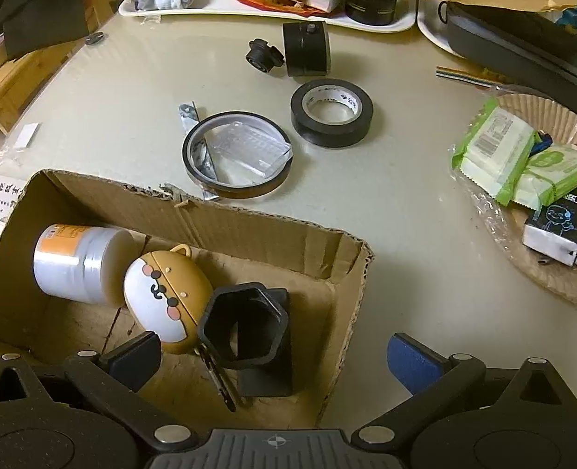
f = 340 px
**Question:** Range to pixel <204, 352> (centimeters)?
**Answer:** It's roughly 20 centimeters from the lens.

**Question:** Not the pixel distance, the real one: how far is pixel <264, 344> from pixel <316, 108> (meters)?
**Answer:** Estimated: 0.22 meters.

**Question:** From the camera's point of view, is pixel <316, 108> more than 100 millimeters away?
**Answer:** Yep.

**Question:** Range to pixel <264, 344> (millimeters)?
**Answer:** Depth: 203 millimeters.

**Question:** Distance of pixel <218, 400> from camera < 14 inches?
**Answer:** Yep.

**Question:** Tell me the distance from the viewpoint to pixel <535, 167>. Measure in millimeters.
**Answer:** It's roughly 235 millimeters from the lens.

